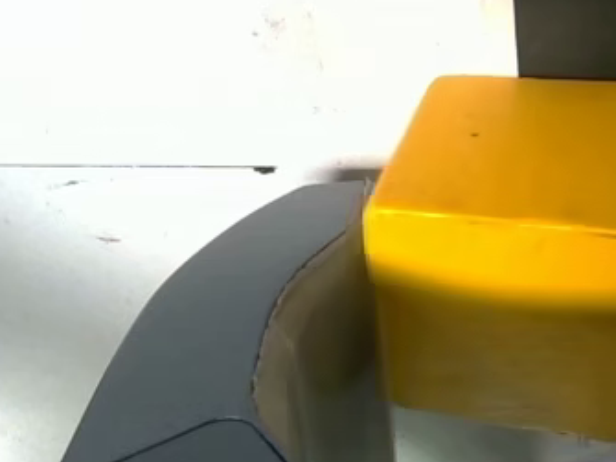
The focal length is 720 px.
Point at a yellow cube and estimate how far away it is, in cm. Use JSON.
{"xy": [524, 218], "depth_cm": 9.0}
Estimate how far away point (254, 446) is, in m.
0.073
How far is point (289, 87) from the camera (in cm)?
13.3
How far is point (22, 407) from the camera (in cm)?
24.2
